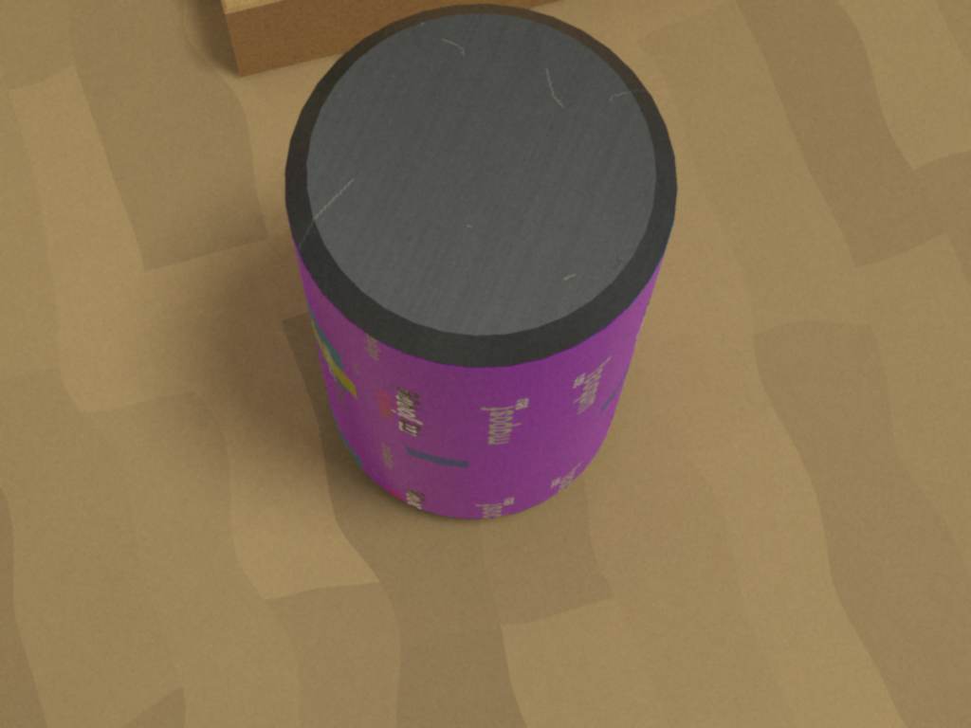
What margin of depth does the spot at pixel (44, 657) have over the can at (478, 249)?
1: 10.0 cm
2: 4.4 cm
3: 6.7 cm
1
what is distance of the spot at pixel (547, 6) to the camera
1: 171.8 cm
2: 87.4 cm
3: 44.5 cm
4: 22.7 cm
3
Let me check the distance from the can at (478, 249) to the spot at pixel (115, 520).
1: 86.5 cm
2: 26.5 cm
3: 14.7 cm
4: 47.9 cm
3
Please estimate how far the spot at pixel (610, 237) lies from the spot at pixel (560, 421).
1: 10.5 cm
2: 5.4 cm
2
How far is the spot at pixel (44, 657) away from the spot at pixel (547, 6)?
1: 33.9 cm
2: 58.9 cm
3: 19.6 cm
3
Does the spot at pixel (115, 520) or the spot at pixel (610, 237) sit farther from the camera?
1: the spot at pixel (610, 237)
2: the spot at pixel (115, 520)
2
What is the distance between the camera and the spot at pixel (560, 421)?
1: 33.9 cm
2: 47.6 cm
1
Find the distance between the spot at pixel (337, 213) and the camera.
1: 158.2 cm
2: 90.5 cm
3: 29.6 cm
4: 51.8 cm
3
